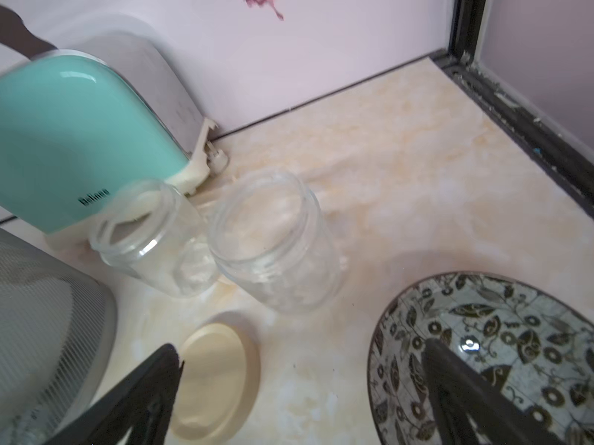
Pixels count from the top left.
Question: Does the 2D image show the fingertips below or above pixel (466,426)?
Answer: Above.

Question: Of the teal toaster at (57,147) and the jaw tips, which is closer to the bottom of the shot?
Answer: The jaw tips.

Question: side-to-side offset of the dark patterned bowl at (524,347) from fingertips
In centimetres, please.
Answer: Right by 14.1 centimetres.

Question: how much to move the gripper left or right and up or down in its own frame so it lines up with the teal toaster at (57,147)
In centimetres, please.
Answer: Left by 28.9 centimetres, up by 2.2 centimetres.

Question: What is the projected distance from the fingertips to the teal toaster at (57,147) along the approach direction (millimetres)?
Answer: 231 millimetres.

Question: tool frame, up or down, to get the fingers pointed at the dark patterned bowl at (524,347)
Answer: Down.

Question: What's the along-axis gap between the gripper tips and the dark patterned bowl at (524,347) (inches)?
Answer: 1.8 inches.

